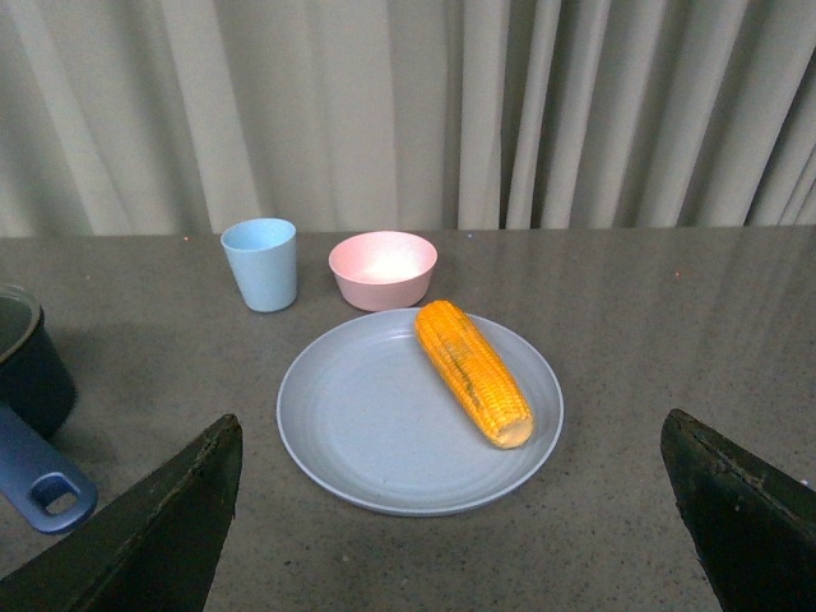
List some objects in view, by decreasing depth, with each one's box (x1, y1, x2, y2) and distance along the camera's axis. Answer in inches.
- gray curtain: [0, 0, 816, 236], 25.4 in
- pink bowl: [329, 231, 437, 311], 23.9 in
- light blue cup: [221, 218, 297, 312], 19.7 in
- gray plate: [277, 309, 564, 516], 16.6 in
- yellow corn cob: [414, 301, 534, 449], 16.5 in
- black pot with blue handle: [0, 286, 98, 534], 15.5 in

